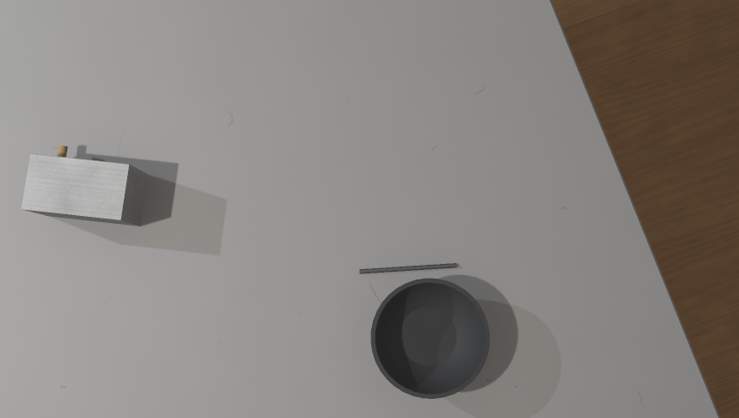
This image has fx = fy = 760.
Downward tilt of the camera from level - 83°
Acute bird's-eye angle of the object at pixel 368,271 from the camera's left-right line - 4°
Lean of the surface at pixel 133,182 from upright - 0°
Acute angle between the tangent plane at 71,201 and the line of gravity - 90°
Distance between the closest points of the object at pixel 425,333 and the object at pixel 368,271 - 2 centimetres
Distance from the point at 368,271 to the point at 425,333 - 6 centimetres
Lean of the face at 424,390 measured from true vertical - 19°
